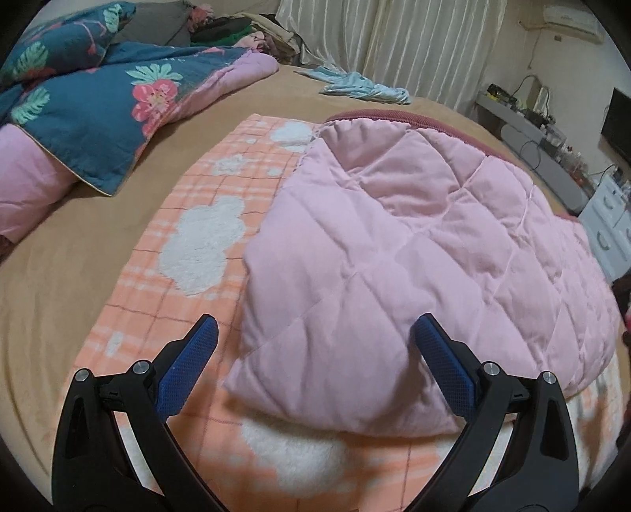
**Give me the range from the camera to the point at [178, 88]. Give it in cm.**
About 36.1 cm

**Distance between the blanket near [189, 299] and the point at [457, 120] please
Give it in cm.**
About 138.1 cm

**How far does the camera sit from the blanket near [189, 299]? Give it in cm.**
About 19.3 cm

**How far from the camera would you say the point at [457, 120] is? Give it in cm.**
About 98.6 cm

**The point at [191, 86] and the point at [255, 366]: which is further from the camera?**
The point at [191, 86]

